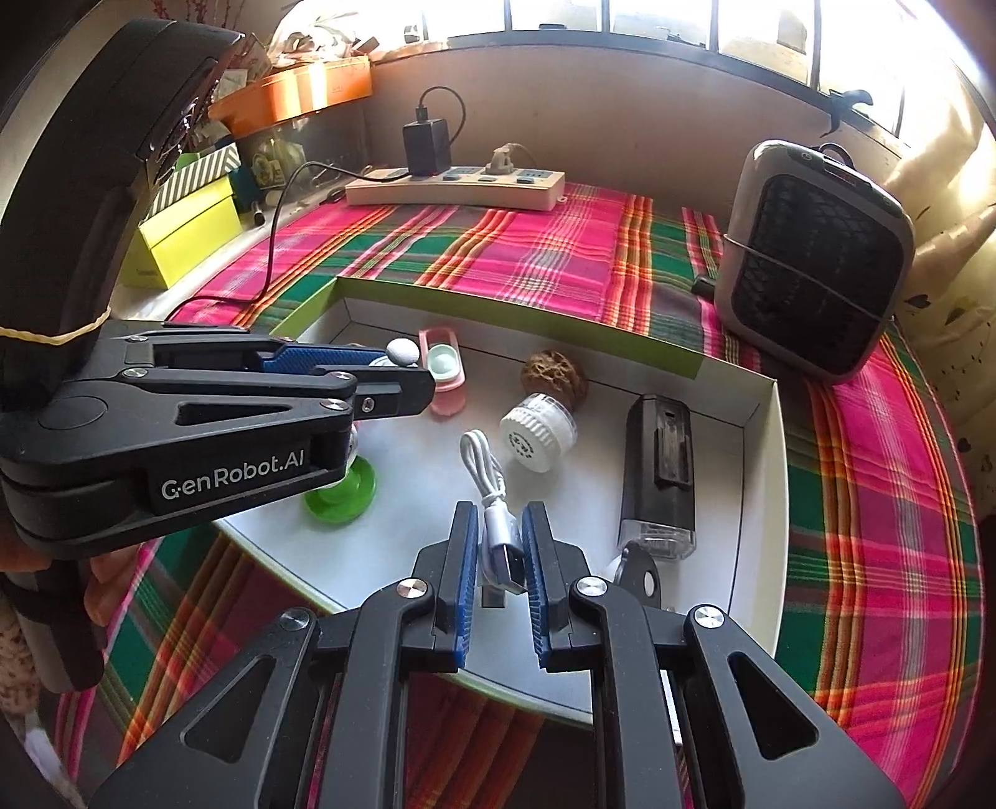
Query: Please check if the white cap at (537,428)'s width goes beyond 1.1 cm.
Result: Yep
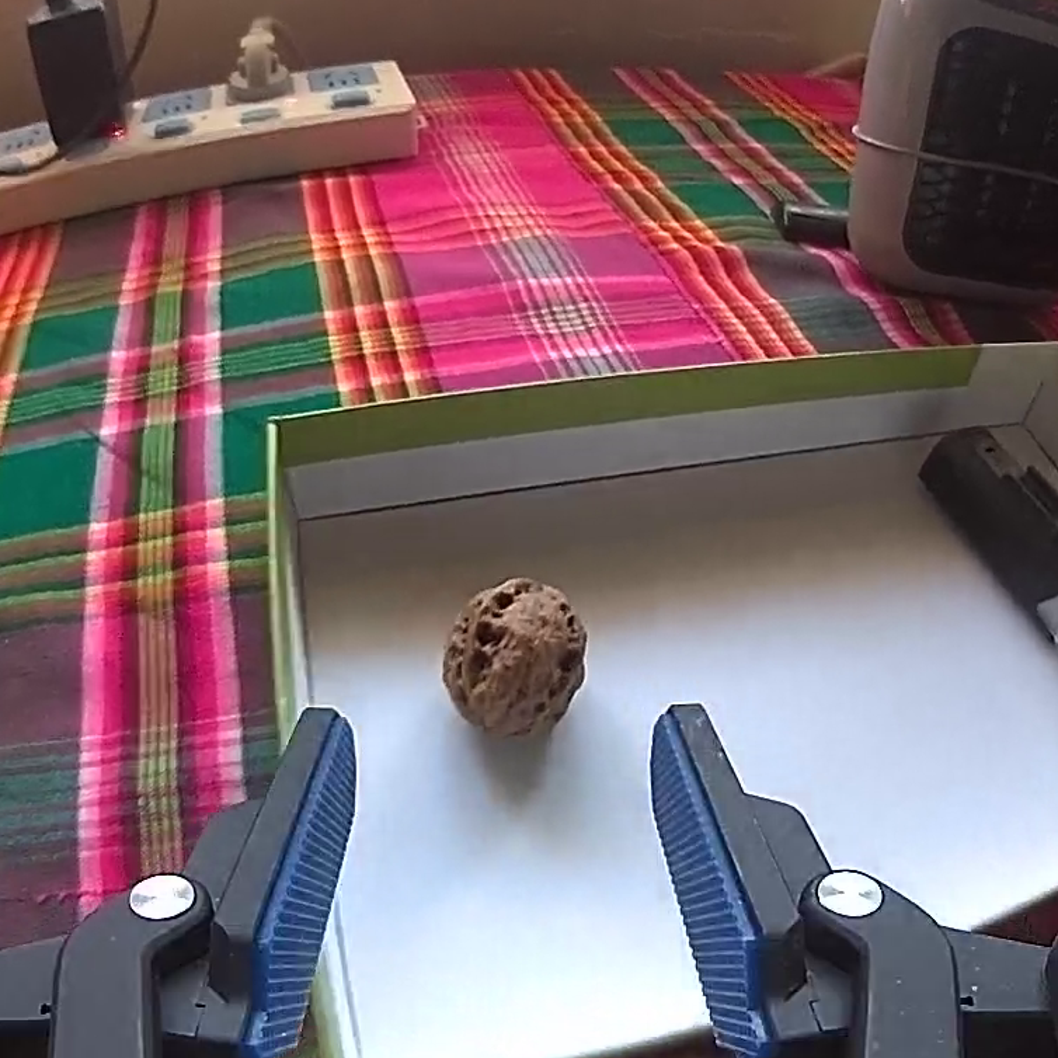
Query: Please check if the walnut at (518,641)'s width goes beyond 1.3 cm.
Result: Yep
